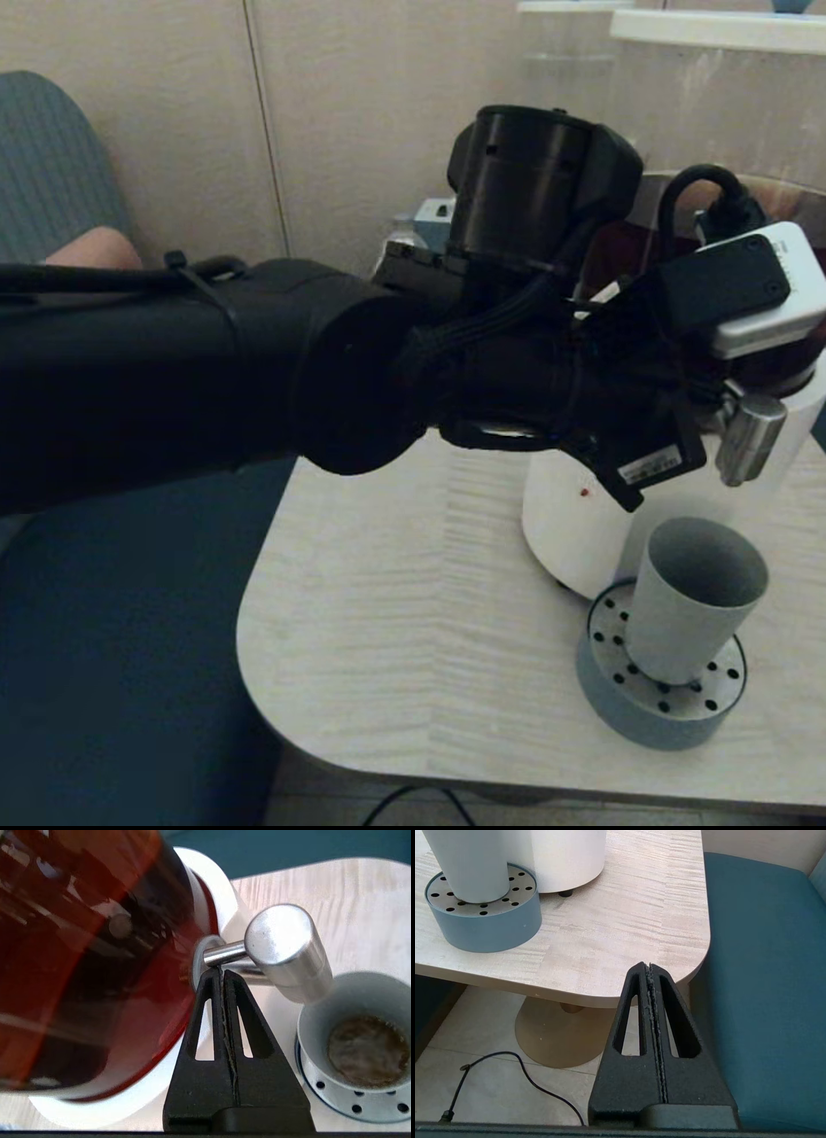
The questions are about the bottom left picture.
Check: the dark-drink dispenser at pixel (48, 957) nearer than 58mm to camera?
Nope.
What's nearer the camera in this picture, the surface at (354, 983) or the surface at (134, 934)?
The surface at (134, 934) is closest.
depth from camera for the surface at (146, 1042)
Roughly 143mm.
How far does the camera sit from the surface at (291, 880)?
Depth: 443mm.
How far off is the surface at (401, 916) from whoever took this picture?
Looks like 341mm.
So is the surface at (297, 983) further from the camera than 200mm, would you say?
Nope.
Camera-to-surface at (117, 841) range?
That's 121mm.
